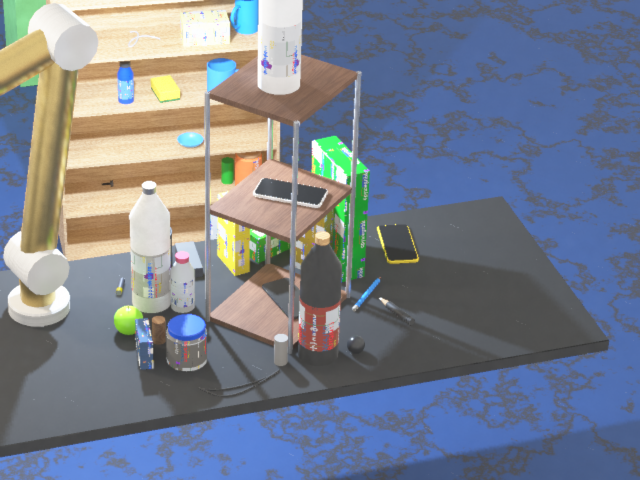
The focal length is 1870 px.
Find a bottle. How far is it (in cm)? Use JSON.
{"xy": [320, 304], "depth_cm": 395.8}
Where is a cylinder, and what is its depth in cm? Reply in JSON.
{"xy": [158, 330], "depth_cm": 407.3}
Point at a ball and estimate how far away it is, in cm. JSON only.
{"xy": [355, 344], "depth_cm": 406.4}
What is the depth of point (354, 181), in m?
4.09
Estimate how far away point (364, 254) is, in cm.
430.1
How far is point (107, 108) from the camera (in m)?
5.22
